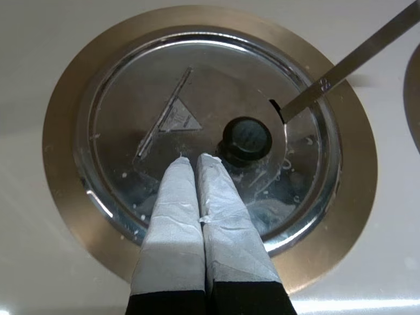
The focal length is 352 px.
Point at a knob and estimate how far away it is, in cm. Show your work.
Position in the image: (247, 140)
Edge pixels: (218, 153), (267, 128)
Span in the image = √((267 − 218)² + (153 − 128)²) = 55 px
Real span ≈ 4.8 cm
Distance = focal length × real span / span in the image = 352 × 4.8 / 55 = 30.7 cm
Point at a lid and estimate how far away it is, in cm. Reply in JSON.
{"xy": [151, 87], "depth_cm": 34.8}
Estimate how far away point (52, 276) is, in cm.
27.8
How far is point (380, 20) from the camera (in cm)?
40.1
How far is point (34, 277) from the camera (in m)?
0.28
